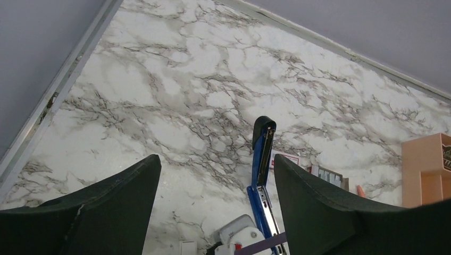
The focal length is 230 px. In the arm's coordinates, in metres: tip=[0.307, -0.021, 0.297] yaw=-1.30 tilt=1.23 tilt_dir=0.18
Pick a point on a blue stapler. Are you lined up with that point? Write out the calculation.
Blue stapler: pixel (265, 124)
Spot straight below the gripper: (182, 193)
Offset right in the picture ≈ 0.104 m
Offset up in the picture ≈ 0.090 m
Picture right, in the arm's axes = (cos(yaw), sin(yaw)) = (cos(-1.30), sin(-1.30)) = (0.267, -0.964)
Picture up, in the arm's axes = (-sin(yaw), cos(yaw)) = (0.964, 0.267)
Move = offset right · picture right + offset up · picture up = 0.104 · (0.267, -0.964) + 0.090 · (0.964, 0.267) = (0.115, -0.076) m
Target = tip + move = (0.307, -0.021) + (0.115, -0.076) = (0.422, -0.097) m
Length of the move = √(0.115² + (-0.076)²) = 0.138 m
Lined up (within 0.02 m)? 0.138 ≥ 0.02, so no
